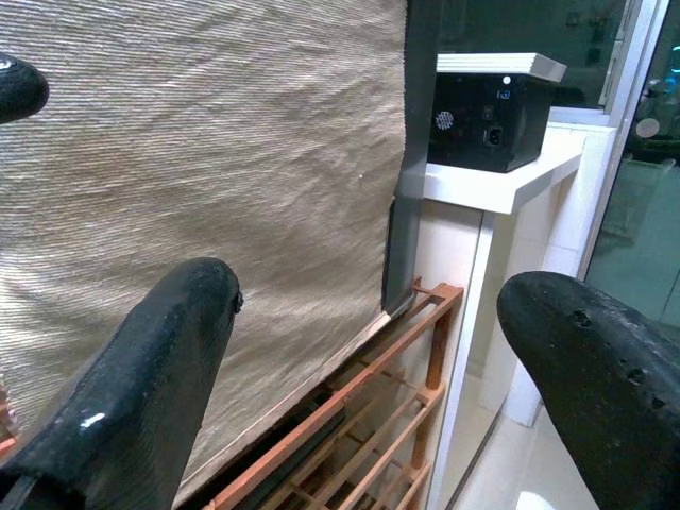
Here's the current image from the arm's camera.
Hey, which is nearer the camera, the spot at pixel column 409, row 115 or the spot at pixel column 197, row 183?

For the spot at pixel column 409, row 115 versus the spot at pixel column 197, row 183, closer to the camera is the spot at pixel column 197, row 183.

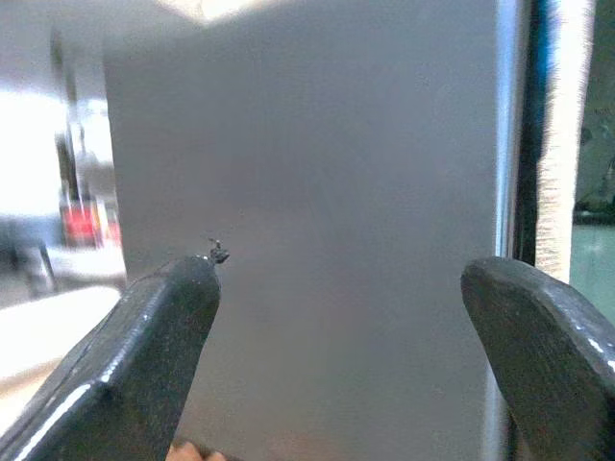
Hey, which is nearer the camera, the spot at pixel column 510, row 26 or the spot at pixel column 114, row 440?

For the spot at pixel column 510, row 26 versus the spot at pixel column 114, row 440, closer to the camera is the spot at pixel column 114, row 440.

